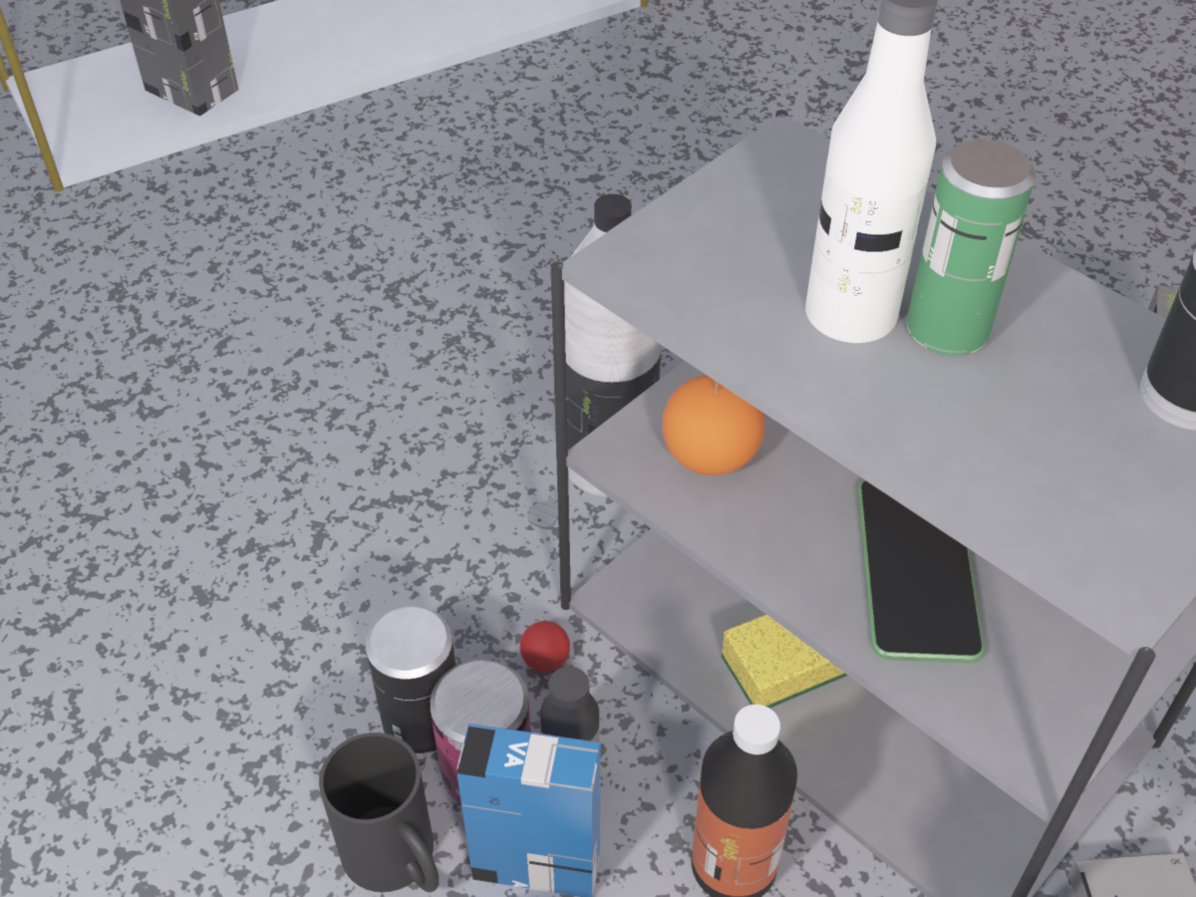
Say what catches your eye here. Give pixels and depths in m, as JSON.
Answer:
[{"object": "bottle", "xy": [744, 807], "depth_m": 0.972}, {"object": "key", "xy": [544, 513], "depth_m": 1.326}]

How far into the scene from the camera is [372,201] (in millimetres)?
1628

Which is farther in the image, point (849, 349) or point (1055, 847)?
point (1055, 847)

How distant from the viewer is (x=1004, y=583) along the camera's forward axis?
1.030 m

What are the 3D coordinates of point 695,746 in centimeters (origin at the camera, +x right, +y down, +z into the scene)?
(7.9, 24.3, 117.1)

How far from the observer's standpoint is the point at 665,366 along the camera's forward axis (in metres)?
1.457

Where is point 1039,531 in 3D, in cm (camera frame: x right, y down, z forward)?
(25.1, 4.7, 81.6)

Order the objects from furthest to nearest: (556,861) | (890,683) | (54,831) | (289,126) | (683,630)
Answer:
1. (289,126)
2. (683,630)
3. (54,831)
4. (556,861)
5. (890,683)

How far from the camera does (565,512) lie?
115.7 cm

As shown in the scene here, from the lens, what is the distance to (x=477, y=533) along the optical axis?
131.5cm

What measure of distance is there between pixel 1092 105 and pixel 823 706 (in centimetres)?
94.5

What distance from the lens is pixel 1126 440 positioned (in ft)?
2.829

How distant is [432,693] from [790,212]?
442 millimetres

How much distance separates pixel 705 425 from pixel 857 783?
1.065ft

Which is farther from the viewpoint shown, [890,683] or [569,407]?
[569,407]

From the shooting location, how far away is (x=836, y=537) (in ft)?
3.469

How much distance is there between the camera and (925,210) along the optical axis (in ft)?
3.290

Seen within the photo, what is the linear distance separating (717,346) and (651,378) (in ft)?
1.103
